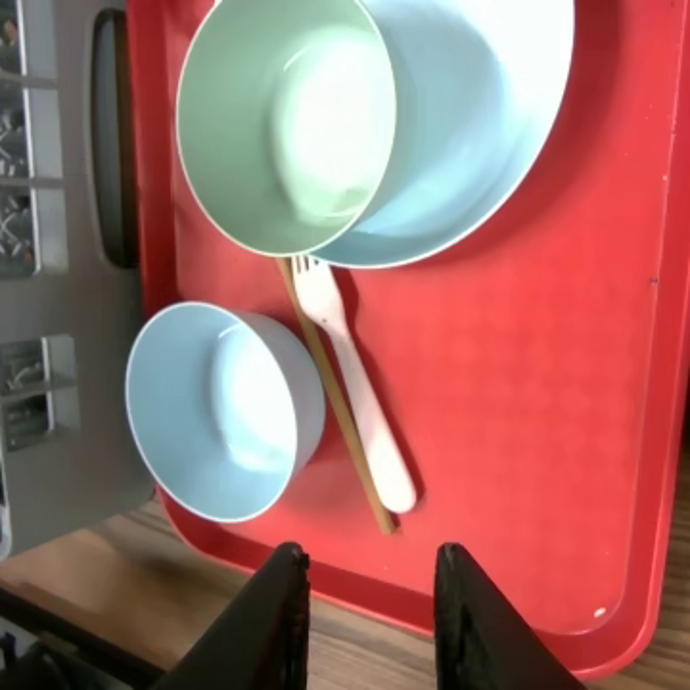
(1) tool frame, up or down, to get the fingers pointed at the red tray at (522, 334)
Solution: down
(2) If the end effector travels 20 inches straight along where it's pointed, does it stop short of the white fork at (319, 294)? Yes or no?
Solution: no
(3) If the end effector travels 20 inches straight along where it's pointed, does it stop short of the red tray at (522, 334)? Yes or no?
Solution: no
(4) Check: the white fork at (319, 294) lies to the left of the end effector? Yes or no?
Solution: yes
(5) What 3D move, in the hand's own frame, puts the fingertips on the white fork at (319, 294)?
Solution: left by 1.1 inches; down by 1.6 inches; forward by 9.2 inches
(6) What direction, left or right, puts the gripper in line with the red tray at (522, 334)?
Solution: right
